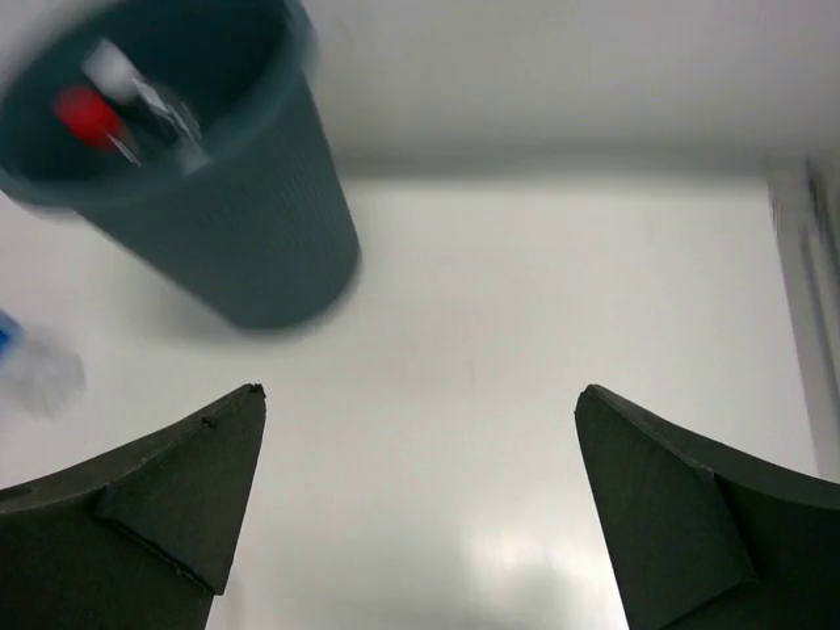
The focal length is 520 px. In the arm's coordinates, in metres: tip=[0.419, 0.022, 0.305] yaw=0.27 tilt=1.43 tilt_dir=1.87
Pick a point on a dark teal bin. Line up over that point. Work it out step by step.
Dark teal bin: at (252, 232)
Going straight down, the gripper lands at: (486, 555)
Error right in the picture ≈ -0.138 m
Error up in the picture ≈ 0.186 m
Picture right, in the arm's axes = (cos(yaw), sin(yaw)) = (cos(0.27), sin(0.27)) = (0.964, 0.267)
Picture up, in the arm's axes = (-sin(yaw), cos(yaw)) = (-0.267, 0.964)
Move = error right × picture right + error up × picture up = -0.138 × (0.964, 0.267) + 0.186 × (-0.267, 0.964) = (-0.183, 0.142) m
New position = tip + move = (0.419, 0.022) + (-0.183, 0.142) = (0.236, 0.164) m
Length of the move = √((-0.183)² + 0.142²) = 0.232 m
Lined up already (within 0.02 m)? 0.232 ≥ 0.02, so no
